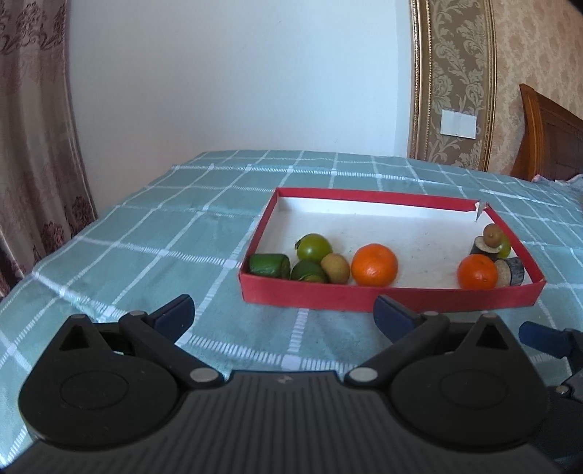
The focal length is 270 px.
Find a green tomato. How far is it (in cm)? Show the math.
Position in the image: (313, 246)
Endpoints: (299, 259), (325, 238)
Size in pixels = √((325 − 299)² + (259 − 238)²) = 33 px
Actual size ≈ 3.3 cm
Depth = focal length × actual size / size in pixels = 270 × 3.3 / 33 = 27.0 cm
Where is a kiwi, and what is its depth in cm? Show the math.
Position in the image: (335, 268)
Endpoints: (326, 274), (348, 263)
Size in pixels = √((348 − 326)² + (274 − 263)²) = 25 px
Actual size ≈ 2.3 cm
Depth = focal length × actual size / size in pixels = 270 × 2.3 / 25 = 24.8 cm
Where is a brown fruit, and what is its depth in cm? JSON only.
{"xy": [492, 233], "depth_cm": 22.9}
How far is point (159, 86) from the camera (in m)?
0.759
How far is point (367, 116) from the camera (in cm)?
85.7
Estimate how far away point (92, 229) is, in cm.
37.0
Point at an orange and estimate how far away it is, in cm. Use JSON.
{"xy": [374, 264], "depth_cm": 22.6}
